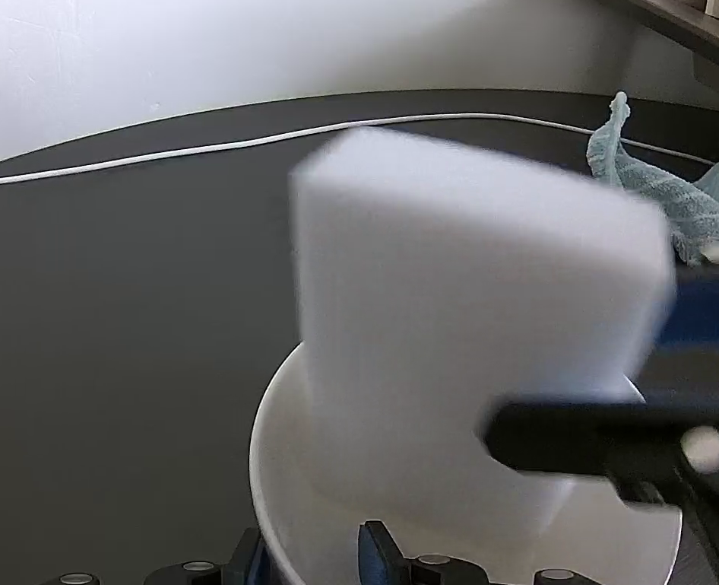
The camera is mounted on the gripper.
How far is the surface at x=626, y=39 from me, looking through this camera, in cm?
54.3 centimetres
Estimate the distance between the camera and the surface at x=439, y=575. Report lengths in cm.
9.1 centimetres
Is the surface at x=218, y=345 further away from the camera than the surface at x=144, y=522?
yes
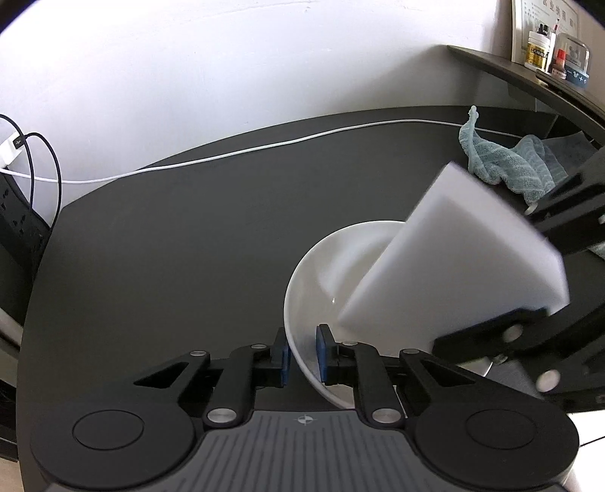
How far is the surface at x=470, y=142 from me, looking through this camera, in cm?
22.9 centimetres
Estimate the distance between the camera and the surface at x=141, y=187. Report lengths in cm.
27.3 centimetres
Is the surface at x=164, y=108 further away from the camera than the surface at x=351, y=369?
yes
